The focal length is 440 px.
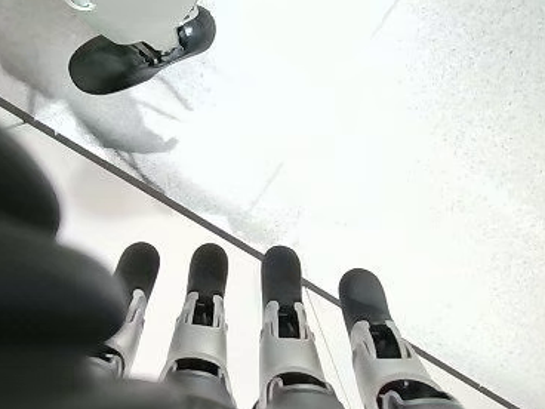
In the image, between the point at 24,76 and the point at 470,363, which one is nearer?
the point at 24,76

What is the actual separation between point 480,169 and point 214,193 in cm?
39.2

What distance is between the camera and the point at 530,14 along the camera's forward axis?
2.147 feet

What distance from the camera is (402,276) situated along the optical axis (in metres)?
0.746

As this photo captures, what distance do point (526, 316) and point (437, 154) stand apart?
1.091 ft

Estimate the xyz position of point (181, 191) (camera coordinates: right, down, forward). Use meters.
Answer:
(-0.138, -0.020, 0.659)

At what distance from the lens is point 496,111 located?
27.16 inches

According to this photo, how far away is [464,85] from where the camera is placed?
67.4 cm

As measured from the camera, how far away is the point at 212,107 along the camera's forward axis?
0.633m

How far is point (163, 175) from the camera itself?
0.647m

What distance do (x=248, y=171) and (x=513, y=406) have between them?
656mm

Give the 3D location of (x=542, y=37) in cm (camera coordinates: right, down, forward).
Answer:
(34.8, -21.4, 66.6)

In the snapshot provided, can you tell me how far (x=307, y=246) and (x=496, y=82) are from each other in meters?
0.338

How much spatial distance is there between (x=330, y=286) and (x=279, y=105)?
0.986 feet

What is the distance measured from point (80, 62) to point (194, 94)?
15.5 centimetres

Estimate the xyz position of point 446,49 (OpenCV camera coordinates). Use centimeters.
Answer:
(22.5, -20.1, 65.6)

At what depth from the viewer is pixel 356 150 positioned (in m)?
0.681

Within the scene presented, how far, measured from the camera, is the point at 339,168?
0.685 m

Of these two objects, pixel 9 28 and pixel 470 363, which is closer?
pixel 9 28

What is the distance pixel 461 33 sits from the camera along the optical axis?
0.651 meters
